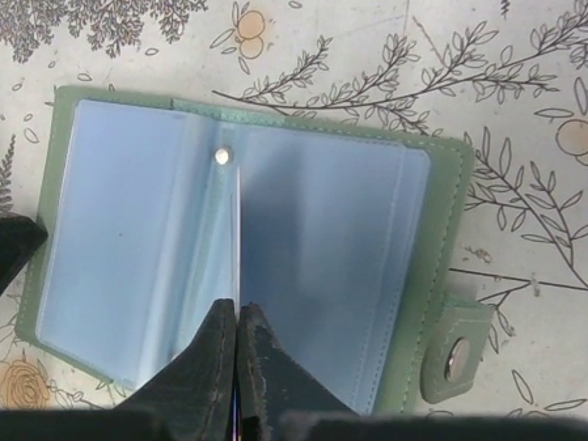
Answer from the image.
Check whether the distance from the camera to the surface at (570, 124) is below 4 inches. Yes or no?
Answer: no
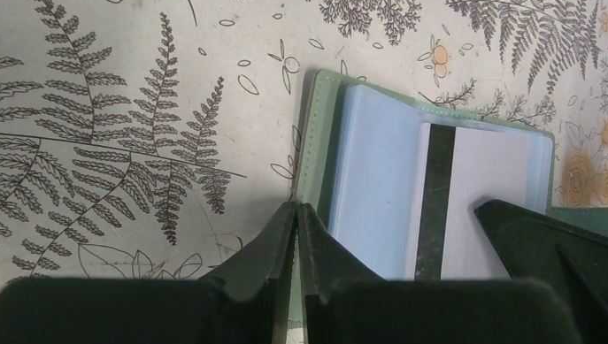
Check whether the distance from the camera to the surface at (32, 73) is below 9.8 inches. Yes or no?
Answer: yes
